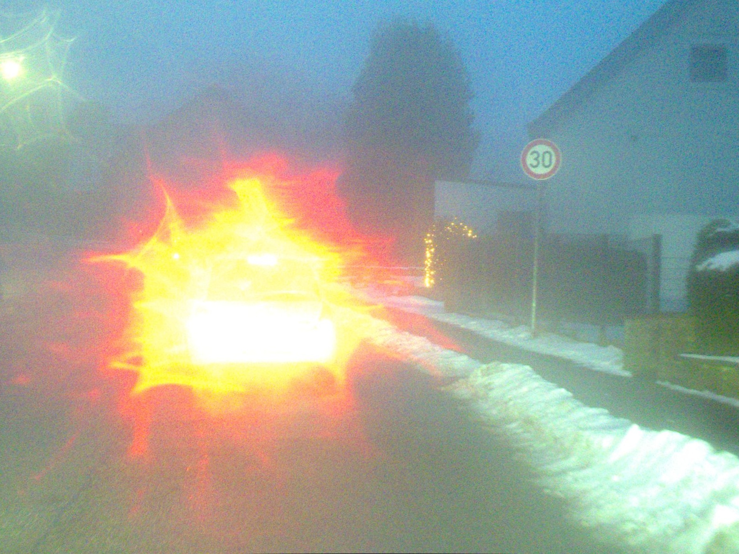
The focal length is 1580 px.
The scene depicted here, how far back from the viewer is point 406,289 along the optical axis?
1519 inches

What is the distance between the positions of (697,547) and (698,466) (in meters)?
1.36

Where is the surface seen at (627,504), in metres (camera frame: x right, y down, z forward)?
(1.43, 1.25, 8.74)

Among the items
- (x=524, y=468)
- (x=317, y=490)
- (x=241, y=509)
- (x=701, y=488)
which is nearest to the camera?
(x=701, y=488)

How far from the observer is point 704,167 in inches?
1528

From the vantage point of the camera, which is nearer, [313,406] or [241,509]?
[241,509]

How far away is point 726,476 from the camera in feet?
27.2

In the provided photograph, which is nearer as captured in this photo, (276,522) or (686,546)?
(686,546)

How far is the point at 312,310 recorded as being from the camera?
1610 centimetres

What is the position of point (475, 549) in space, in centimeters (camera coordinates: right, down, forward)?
(53, 136, 795)

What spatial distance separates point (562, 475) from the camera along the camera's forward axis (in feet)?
33.9

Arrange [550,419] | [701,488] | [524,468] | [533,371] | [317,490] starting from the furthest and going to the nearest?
[533,371], [550,419], [524,468], [317,490], [701,488]

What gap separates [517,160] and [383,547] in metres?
15.2

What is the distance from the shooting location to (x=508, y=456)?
36.8 feet

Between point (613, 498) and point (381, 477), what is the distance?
6.01 feet

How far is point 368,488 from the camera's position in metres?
9.93

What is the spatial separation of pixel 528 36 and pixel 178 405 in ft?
32.4

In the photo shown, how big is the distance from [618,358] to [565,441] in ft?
24.8

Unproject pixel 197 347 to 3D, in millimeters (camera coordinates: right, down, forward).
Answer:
(-1805, 737, 16609)

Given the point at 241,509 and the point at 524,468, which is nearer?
the point at 241,509

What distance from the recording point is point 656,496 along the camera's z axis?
28.0ft

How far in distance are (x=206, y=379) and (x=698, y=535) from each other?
8.95 m

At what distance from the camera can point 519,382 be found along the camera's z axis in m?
15.3
